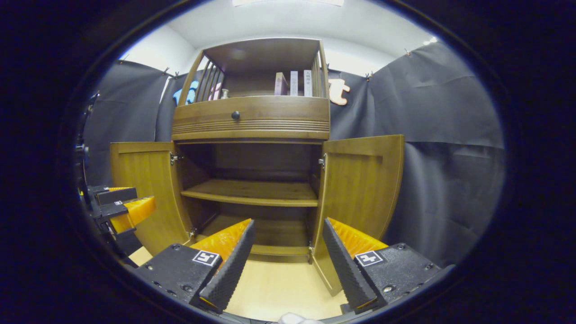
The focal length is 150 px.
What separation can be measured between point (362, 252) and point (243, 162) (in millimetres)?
807

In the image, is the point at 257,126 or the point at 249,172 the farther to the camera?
the point at 249,172

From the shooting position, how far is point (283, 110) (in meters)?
0.406

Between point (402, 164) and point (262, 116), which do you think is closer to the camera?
point (402, 164)

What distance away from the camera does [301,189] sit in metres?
0.626

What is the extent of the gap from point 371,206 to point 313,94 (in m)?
0.631

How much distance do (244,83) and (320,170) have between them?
0.775 m

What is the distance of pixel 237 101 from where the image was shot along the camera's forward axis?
40.1 centimetres

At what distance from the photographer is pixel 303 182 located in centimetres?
74.7

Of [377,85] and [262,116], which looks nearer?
[262,116]

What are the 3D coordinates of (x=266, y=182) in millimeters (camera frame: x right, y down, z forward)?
(-117, 101, 724)

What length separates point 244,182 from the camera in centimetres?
71.6

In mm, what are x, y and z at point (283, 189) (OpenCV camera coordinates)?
(-26, 118, 626)

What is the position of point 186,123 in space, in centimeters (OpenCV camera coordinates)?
(-36.7, -16.9, 39.7)

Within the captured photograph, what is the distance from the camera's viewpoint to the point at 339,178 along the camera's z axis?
1.080ft

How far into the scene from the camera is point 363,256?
0.065 metres

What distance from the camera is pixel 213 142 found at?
0.422 m

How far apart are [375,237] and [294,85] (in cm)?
72.4

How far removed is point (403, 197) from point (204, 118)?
1100 mm

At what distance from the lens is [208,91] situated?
0.599 metres

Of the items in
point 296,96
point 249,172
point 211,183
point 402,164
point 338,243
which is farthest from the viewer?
point 249,172

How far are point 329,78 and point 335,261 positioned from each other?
126.5 centimetres

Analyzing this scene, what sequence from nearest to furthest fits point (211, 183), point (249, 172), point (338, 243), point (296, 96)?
point (338, 243) → point (296, 96) → point (211, 183) → point (249, 172)
